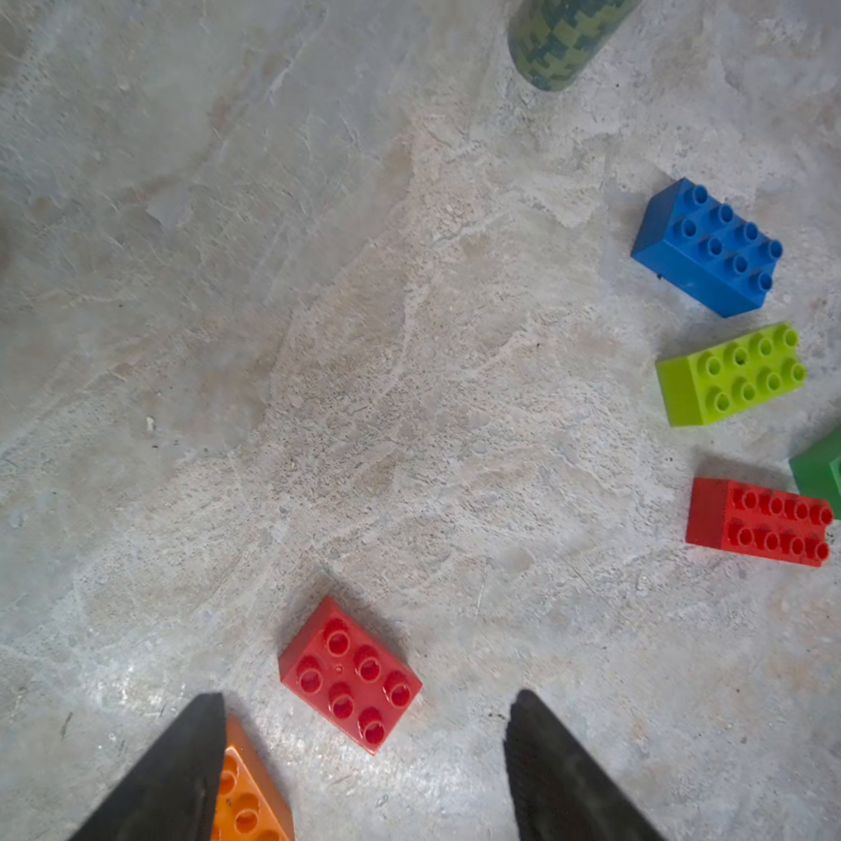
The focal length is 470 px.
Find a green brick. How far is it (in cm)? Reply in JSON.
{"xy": [729, 378], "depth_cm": 21.8}
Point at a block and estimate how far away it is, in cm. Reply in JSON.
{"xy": [340, 670], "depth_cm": 17.5}
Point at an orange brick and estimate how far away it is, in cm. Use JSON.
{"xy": [252, 810], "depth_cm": 16.8}
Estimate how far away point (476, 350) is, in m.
0.210
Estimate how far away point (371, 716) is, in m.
0.174
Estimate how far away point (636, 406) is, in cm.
22.8
